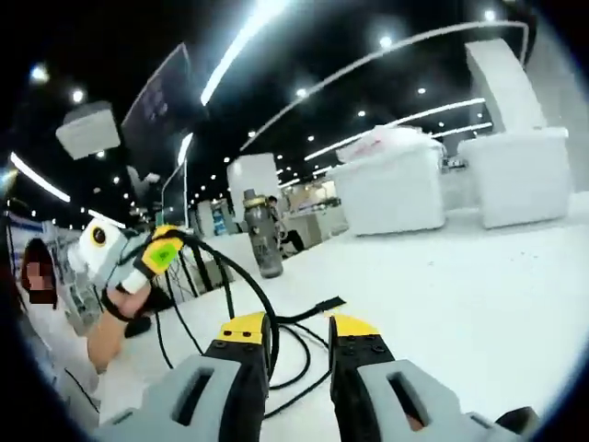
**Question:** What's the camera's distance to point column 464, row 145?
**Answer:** 34.6 centimeters

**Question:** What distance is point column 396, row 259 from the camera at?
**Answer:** 40.8 centimeters

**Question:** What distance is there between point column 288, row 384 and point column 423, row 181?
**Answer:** 57.5 centimeters

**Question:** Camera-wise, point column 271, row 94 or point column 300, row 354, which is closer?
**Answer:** point column 300, row 354

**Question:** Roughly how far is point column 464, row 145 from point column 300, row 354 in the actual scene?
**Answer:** 56.7 centimeters

